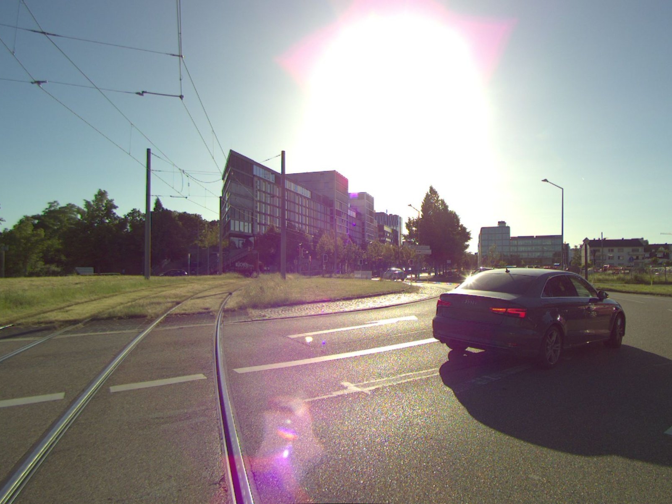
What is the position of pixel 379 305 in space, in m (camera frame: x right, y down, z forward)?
(1.45, 1.71, 13.70)

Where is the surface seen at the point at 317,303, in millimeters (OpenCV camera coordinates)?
(-605, 1619, 13471)

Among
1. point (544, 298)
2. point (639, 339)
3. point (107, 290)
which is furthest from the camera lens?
point (107, 290)

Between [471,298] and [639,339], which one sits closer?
[471,298]

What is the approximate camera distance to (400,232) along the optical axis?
7340cm

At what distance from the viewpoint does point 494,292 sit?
5.79 metres

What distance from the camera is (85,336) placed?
27.1 ft

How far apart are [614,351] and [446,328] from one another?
3.40 metres

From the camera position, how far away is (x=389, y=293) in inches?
690

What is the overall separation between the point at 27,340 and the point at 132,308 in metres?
3.20

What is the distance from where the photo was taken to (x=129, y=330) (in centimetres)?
888

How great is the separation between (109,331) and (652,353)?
10235mm

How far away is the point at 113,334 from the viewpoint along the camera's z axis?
852cm

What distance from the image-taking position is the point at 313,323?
9850 millimetres

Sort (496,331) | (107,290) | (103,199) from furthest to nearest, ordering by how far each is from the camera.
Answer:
(103,199) > (107,290) > (496,331)

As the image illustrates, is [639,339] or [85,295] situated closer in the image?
[639,339]

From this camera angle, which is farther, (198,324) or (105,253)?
(105,253)

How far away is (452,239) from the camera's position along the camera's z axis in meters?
65.9

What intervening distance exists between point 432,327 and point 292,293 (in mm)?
11384

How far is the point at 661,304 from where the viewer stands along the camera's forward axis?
14.3 meters

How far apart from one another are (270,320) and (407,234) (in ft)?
208

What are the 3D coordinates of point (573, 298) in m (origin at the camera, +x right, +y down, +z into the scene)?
(3.78, 0.72, 6.53)

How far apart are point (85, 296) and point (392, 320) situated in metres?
12.0
